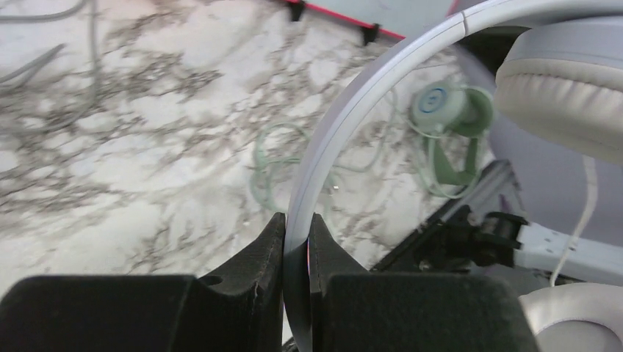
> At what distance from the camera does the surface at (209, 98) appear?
Looks like 43.0 cm.
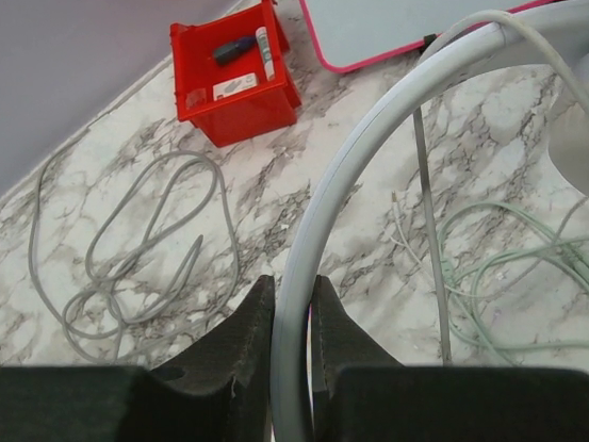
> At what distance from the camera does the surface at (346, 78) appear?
Looks like 53.6 cm.
